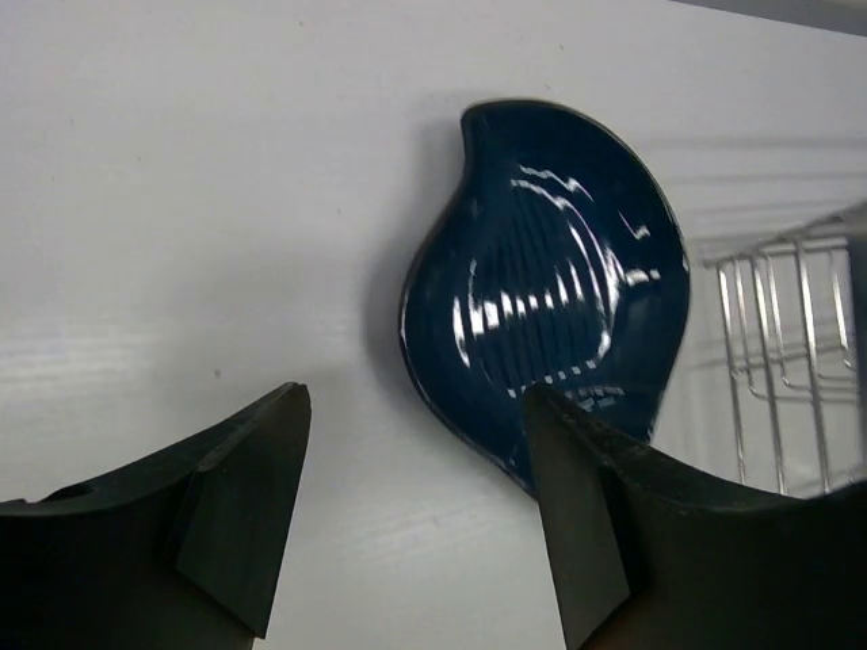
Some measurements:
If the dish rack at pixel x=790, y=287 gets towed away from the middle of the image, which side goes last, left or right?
left
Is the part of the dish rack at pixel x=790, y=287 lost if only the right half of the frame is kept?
no
